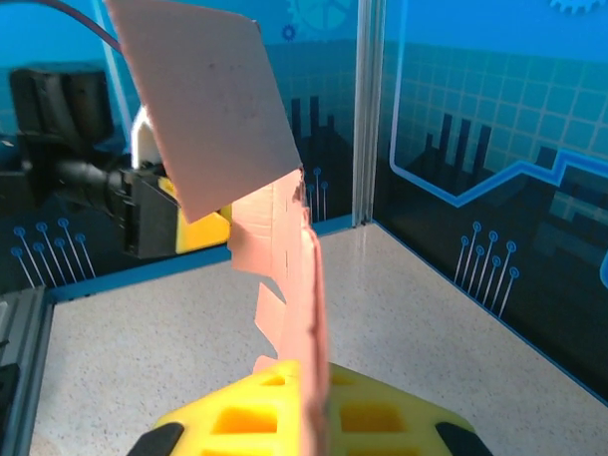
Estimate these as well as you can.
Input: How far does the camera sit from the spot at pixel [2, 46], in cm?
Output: Around 57.9 centimeters
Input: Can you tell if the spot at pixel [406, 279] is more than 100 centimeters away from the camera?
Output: Nope
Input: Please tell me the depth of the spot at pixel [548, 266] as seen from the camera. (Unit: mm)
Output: Around 575 millimeters
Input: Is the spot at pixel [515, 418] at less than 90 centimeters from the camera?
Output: Yep
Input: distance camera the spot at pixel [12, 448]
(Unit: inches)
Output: Around 18.8 inches
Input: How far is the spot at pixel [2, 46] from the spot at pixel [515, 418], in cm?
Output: Around 89.4 centimeters
